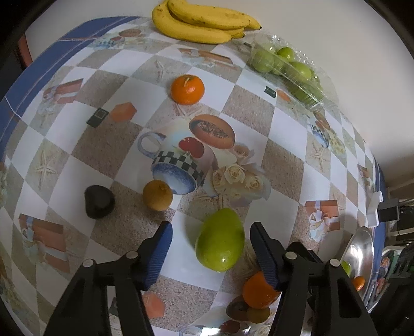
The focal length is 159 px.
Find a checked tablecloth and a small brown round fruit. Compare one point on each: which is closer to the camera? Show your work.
Checked tablecloth: at (269, 159), depth ≈ 17.9 cm
Small brown round fruit: at (157, 195), depth ≈ 11.8 cm
Comparison: 11.8 < 17.9
Closer to the camera: small brown round fruit
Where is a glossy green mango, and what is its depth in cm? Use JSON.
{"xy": [219, 240], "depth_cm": 11.1}
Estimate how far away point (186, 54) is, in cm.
19.1
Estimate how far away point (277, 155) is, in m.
0.184
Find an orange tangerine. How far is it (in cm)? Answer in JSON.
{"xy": [187, 89], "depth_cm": 14.1}
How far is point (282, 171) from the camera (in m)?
0.180
